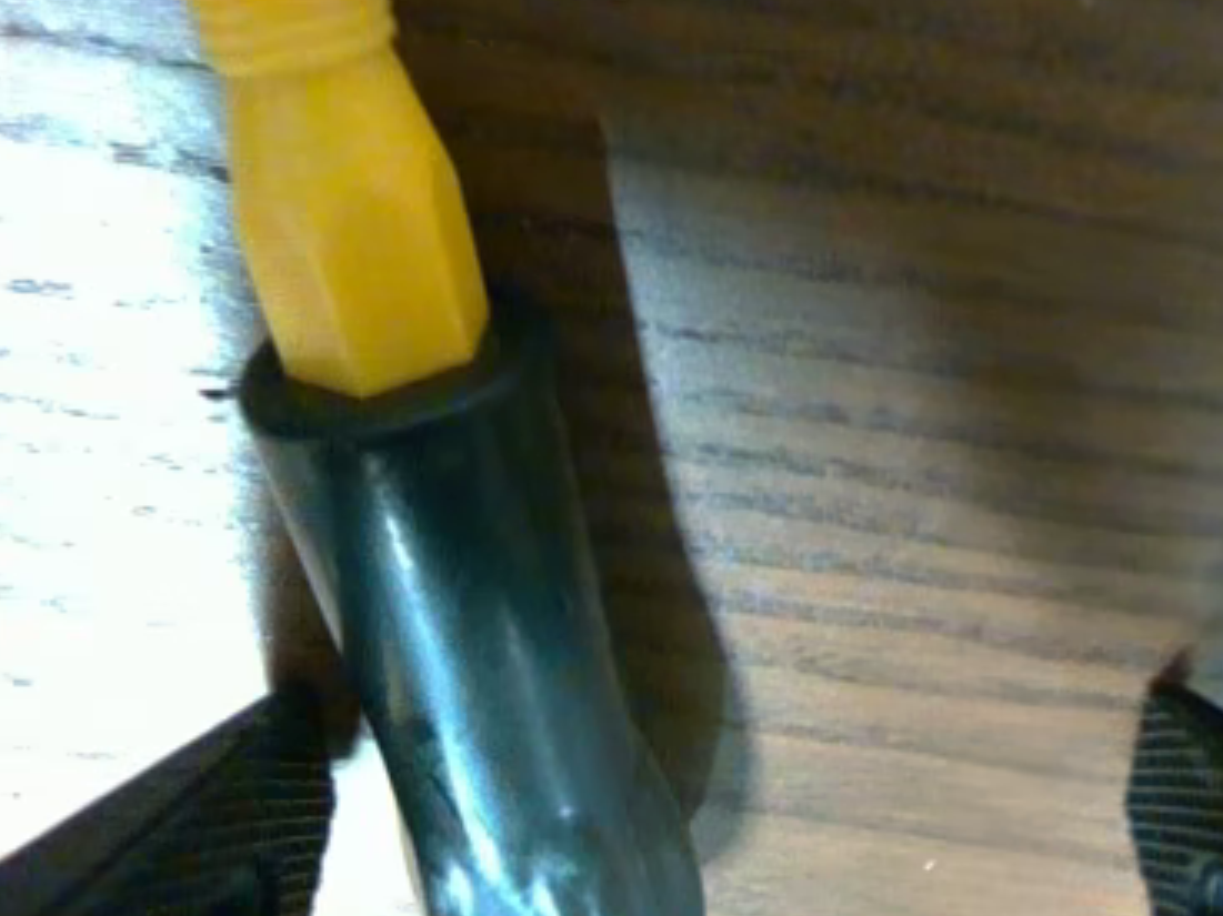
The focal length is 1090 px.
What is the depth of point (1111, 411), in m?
0.08
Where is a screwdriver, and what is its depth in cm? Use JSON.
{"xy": [394, 388], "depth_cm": 5.8}
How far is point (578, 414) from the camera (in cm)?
7.7
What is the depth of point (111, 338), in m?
0.07
